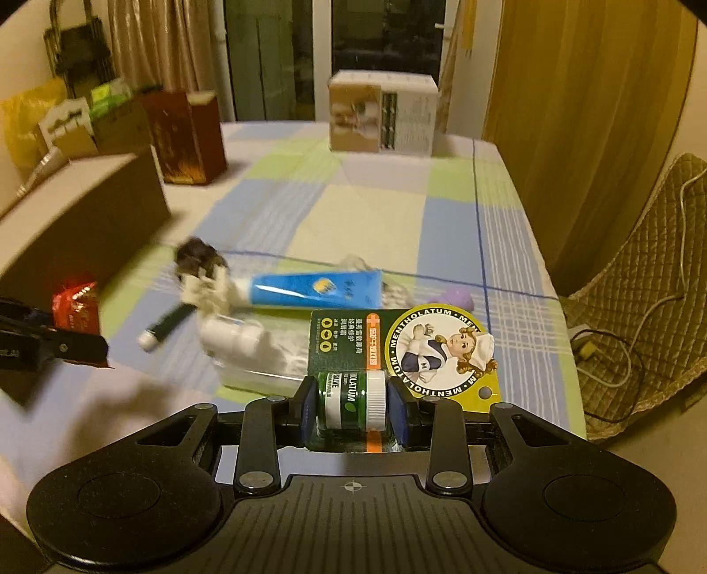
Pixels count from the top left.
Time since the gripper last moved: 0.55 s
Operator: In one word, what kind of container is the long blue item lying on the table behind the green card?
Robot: Tube
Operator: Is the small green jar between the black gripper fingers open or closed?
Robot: The small green jar is closed, with its white lid on.
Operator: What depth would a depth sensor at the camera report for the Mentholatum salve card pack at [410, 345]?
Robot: 15.4 cm
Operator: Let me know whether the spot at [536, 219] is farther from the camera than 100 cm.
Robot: no
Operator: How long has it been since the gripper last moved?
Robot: It has been 0.55 s since the gripper last moved.
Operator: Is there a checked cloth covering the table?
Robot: Yes, a checked cloth covers the table.
